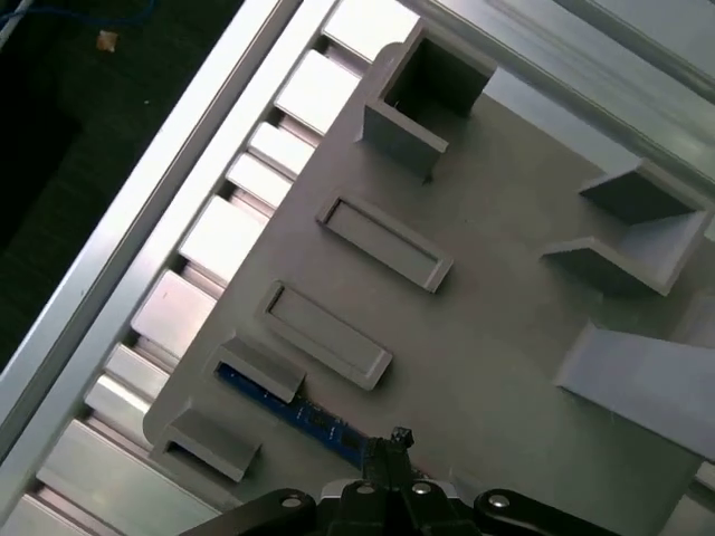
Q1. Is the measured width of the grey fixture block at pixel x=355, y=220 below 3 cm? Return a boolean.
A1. true

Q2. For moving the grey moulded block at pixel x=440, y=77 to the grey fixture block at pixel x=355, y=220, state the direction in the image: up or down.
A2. down

